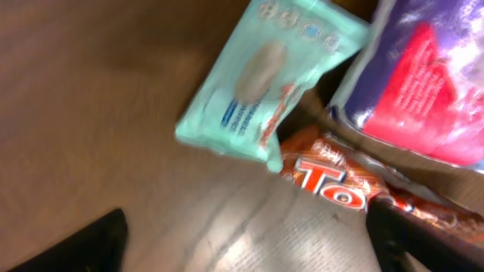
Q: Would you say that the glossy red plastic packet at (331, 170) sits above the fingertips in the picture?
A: yes
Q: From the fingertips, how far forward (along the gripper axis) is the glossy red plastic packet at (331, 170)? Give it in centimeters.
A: 7.4
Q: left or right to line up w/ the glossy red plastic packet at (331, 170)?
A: right
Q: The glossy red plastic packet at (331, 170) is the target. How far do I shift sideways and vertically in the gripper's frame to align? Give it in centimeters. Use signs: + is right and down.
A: [6.4, 2.3]
